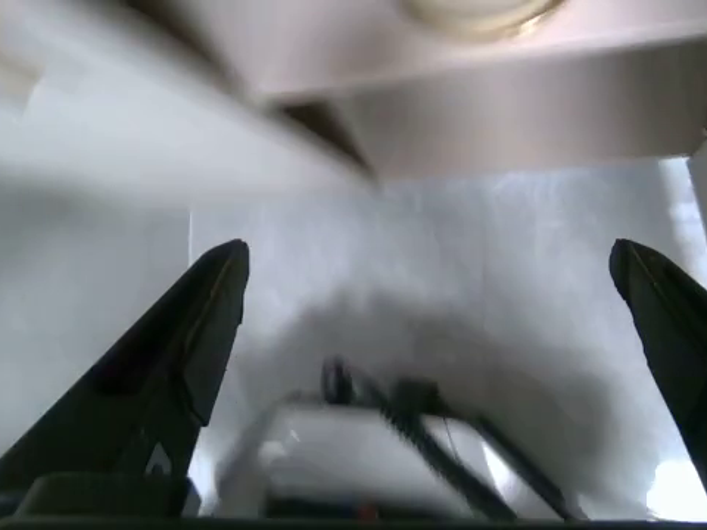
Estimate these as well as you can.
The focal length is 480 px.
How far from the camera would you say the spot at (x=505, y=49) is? 0.298 metres
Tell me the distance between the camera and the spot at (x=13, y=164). 0.531 metres
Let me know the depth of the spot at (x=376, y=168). 0.632 metres
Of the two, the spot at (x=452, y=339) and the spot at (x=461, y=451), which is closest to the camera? The spot at (x=461, y=451)
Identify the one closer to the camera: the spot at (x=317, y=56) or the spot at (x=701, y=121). The spot at (x=317, y=56)
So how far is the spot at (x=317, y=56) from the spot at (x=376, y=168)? 0.274 metres
